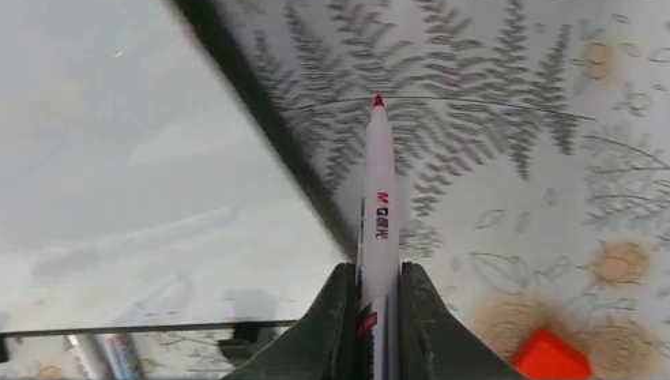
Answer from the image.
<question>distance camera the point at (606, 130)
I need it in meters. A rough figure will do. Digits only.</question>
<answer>0.22</answer>
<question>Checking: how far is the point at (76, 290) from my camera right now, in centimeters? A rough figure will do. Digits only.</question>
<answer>30</answer>
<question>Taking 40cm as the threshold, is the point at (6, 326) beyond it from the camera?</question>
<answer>nope</answer>
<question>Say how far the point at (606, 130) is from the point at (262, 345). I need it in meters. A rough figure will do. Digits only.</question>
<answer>0.16</answer>
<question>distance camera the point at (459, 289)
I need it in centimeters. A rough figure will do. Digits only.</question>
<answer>25</answer>
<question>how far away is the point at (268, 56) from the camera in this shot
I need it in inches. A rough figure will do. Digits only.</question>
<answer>10</answer>
